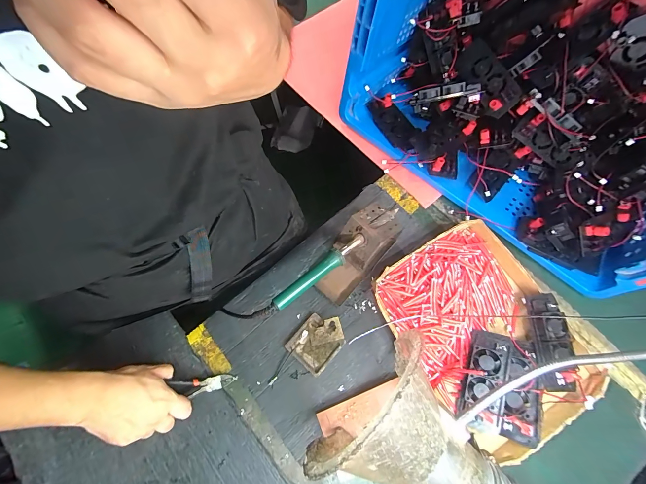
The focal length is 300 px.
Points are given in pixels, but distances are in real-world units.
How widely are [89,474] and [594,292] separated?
0.819 m

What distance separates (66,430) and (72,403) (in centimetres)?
16.6

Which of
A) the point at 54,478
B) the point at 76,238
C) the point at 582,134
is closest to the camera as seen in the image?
the point at 76,238

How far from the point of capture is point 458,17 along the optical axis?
522 mm

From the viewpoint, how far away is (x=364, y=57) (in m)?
0.505

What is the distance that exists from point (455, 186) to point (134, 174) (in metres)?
0.524

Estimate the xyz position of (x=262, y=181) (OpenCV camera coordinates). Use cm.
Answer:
(-8.1, -8.1, 40.5)

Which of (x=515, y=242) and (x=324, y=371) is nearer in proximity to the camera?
(x=324, y=371)

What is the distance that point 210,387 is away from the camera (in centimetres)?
46.0

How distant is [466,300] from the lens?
1.633 ft

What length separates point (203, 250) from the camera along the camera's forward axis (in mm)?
362

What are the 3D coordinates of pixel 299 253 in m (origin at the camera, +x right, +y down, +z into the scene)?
(-0.042, 0.021, 0.549)

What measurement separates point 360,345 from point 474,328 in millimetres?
186

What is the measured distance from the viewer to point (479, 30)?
1.960 ft

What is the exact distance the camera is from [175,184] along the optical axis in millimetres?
284

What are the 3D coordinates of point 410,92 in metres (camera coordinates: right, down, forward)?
(0.171, -0.292, 0.594)

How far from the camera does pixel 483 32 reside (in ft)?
1.945

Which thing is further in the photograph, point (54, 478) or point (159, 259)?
point (54, 478)

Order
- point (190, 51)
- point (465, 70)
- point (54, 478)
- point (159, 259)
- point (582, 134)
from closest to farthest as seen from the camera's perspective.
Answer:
1. point (190, 51)
2. point (159, 259)
3. point (54, 478)
4. point (582, 134)
5. point (465, 70)

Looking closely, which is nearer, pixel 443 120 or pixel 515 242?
pixel 515 242

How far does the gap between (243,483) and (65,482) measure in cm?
23.9

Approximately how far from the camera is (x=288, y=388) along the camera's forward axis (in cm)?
47.4

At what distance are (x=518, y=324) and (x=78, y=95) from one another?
0.609 meters
